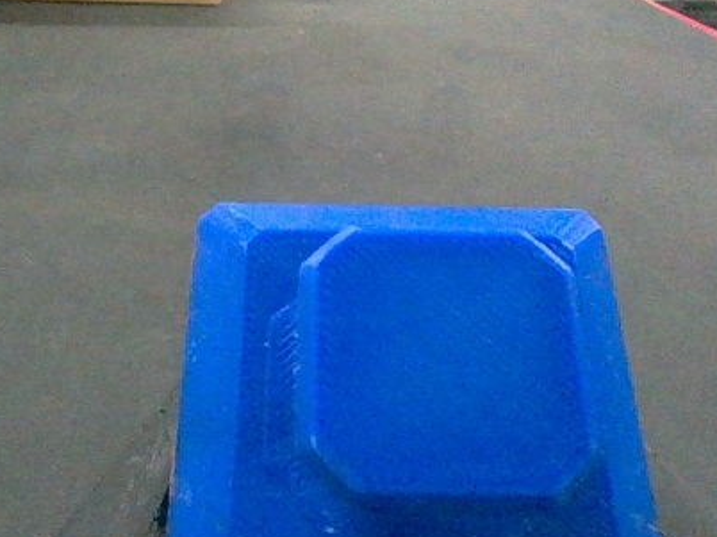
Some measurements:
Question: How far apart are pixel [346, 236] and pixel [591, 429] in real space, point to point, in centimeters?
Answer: 2.9 centimeters

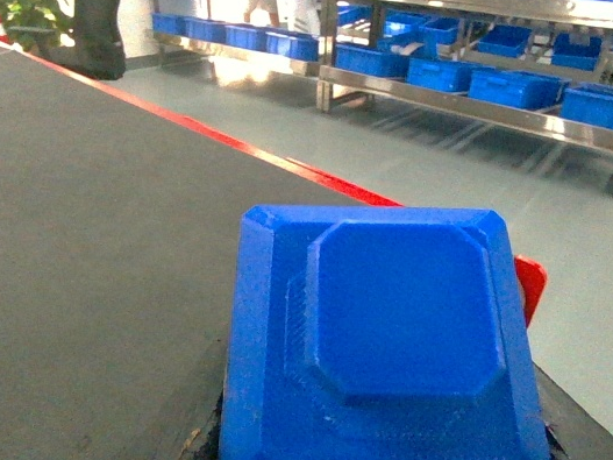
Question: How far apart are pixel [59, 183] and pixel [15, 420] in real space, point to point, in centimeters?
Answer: 39.2 centimeters

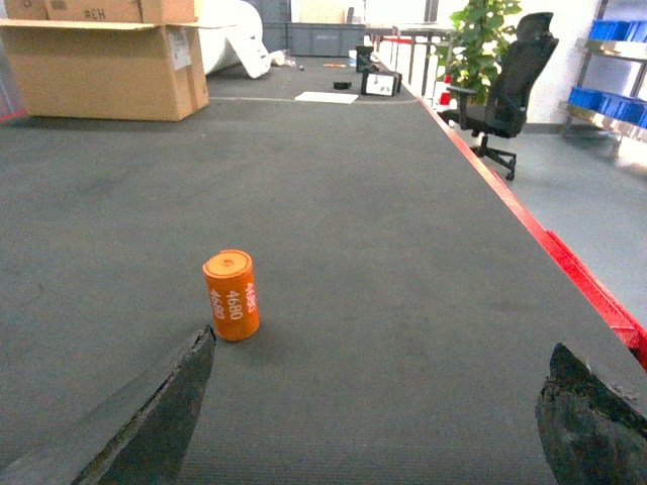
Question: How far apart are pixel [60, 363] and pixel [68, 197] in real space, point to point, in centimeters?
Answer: 43.5 centimeters

